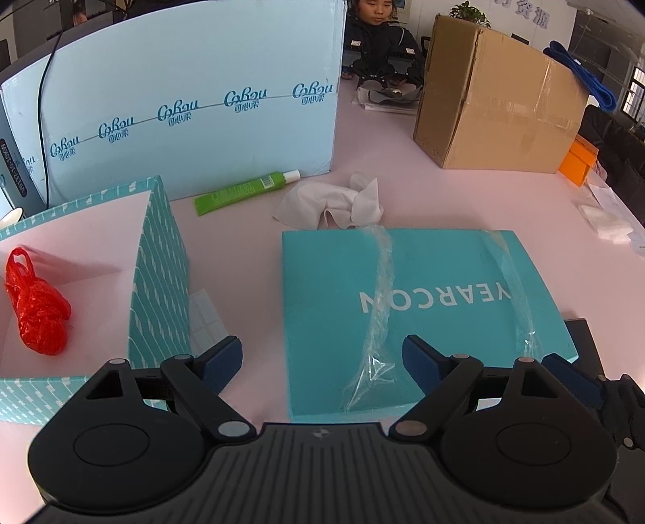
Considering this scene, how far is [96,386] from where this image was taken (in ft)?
0.23

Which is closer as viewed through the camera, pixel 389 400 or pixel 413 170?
pixel 389 400

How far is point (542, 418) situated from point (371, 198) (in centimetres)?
34.2

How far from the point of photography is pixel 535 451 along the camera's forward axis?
0.145 feet

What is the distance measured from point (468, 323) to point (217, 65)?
1.262ft

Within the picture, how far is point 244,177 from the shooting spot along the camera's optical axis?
1.334 ft

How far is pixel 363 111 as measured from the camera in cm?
64.8

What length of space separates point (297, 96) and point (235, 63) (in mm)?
91

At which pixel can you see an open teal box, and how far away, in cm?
(157, 274), 20.8 cm

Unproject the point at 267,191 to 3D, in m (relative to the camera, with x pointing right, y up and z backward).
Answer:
(-0.076, 0.112, -0.412)

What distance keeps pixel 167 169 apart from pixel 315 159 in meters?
0.21

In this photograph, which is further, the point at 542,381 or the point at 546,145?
the point at 546,145

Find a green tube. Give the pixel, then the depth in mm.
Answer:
(246, 192), 395 mm

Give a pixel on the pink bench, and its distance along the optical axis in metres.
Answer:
[250, 250], 0.343 metres

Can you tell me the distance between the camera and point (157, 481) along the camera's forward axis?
4.1cm

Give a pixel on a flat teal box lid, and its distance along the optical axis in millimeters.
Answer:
[419,306], 267 millimeters

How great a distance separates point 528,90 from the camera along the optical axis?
373 millimetres

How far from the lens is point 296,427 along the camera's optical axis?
0.202ft

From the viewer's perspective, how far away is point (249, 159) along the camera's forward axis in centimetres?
38.5

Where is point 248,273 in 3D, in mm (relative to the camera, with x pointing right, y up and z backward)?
(-78, -3, -322)

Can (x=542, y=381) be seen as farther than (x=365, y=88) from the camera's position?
No

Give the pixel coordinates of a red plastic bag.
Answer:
(38, 306)

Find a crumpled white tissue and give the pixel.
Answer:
(335, 202)
